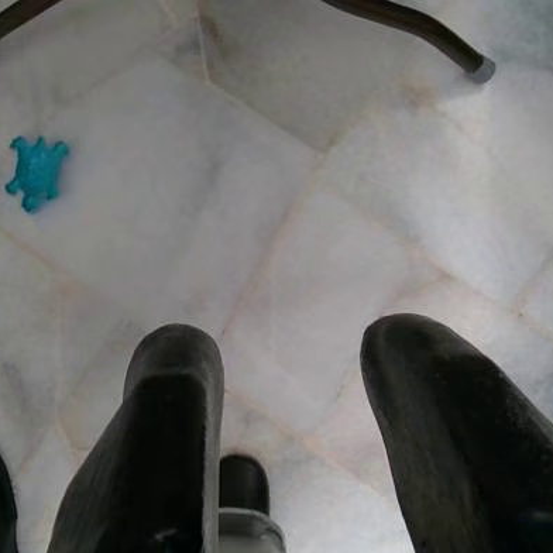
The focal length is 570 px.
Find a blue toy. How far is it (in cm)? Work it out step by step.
Position in the image: (34, 169)
Opposite edges: (31, 211), (41, 137)
Span in the image = √((41 − 31)² + (211 − 137)²) = 75 px
Actual span ≈ 9.0 cm
Distance from the camera = focal length × actual span / span in the image = 570 × 9.0 / 75 = 68.4 cm
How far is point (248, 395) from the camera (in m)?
0.646
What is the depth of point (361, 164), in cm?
66.2
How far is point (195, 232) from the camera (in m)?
0.670
